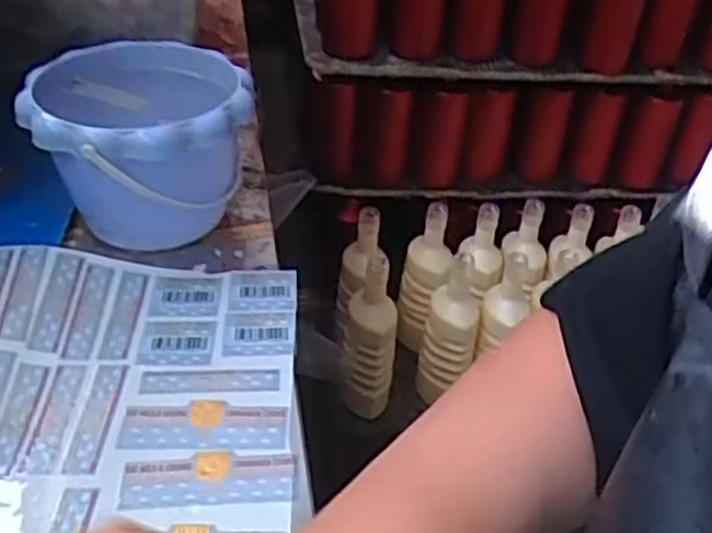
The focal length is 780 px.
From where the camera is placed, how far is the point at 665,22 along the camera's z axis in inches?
47.33

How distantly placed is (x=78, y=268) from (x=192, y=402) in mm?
144

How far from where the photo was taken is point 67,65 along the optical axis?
59.6 cm

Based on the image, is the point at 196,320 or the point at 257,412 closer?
the point at 257,412

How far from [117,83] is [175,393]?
10.22 inches

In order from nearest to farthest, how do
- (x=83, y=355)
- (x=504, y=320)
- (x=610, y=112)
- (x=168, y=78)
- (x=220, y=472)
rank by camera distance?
(x=220, y=472)
(x=83, y=355)
(x=168, y=78)
(x=504, y=320)
(x=610, y=112)

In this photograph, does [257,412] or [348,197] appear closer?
[257,412]

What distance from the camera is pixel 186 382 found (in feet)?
1.604

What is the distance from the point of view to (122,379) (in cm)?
48.7

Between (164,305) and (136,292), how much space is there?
0.025m

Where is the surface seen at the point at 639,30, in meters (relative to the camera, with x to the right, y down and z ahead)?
(0.435, -0.364, 1.186)

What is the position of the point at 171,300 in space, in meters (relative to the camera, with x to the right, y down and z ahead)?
(-0.127, 0.023, 0.548)

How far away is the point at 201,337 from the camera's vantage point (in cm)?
52.2

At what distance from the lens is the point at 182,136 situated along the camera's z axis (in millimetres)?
514

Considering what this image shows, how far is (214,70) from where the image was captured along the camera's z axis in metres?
0.599

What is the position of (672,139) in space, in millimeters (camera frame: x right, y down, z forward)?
(579, -233, 1409)

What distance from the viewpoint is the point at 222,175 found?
0.568m

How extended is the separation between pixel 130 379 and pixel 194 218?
0.138m

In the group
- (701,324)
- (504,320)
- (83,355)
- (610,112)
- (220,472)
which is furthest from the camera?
(610,112)

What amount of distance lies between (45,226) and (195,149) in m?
0.160

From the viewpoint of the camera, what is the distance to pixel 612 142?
135.1 cm

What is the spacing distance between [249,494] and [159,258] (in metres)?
0.226

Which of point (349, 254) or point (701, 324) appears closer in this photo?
point (701, 324)
